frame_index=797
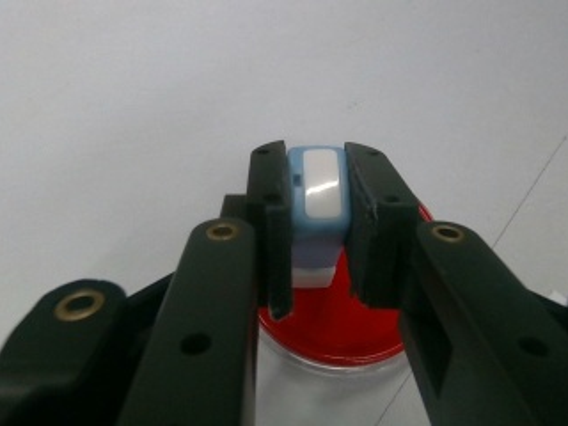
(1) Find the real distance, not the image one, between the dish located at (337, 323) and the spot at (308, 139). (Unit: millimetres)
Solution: 84 millimeters
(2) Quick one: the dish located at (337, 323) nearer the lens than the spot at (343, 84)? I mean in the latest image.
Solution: yep
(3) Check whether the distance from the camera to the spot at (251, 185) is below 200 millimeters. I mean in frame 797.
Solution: yep
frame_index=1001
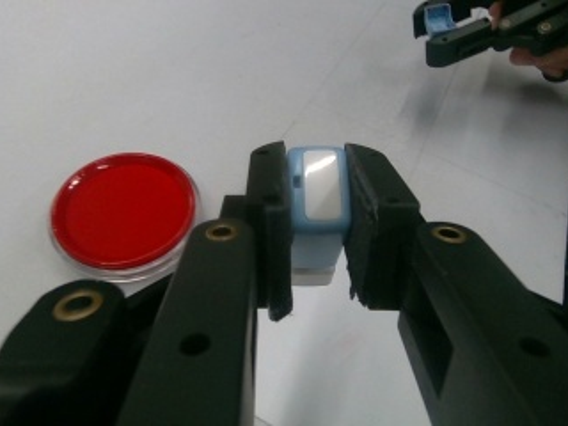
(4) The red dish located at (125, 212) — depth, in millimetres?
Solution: 210 millimeters
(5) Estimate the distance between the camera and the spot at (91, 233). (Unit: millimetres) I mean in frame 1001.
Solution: 201 millimeters
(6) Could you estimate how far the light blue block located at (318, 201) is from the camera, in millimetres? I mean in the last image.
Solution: 100 millimeters
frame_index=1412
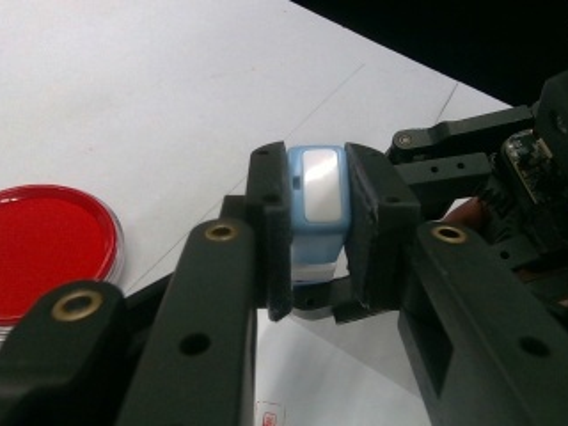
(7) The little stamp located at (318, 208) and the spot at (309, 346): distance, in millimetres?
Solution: 116 millimeters
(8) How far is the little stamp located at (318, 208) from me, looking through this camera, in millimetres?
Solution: 101 millimeters
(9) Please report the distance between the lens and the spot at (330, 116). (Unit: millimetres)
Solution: 324 millimeters
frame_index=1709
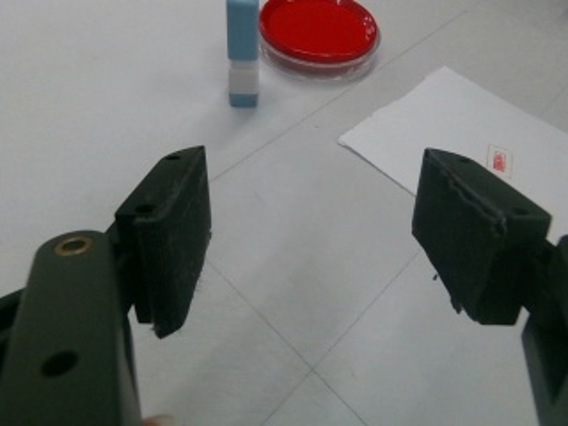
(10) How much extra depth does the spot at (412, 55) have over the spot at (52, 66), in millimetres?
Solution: 35 millimeters
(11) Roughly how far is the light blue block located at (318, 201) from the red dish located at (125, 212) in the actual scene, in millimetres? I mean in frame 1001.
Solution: 145 millimeters
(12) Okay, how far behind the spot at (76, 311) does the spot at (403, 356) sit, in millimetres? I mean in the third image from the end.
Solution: 134 millimeters
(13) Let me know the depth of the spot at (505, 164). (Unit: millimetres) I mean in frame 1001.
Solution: 284 millimeters
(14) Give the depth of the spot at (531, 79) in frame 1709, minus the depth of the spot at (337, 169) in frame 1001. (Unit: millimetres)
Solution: 147 millimeters
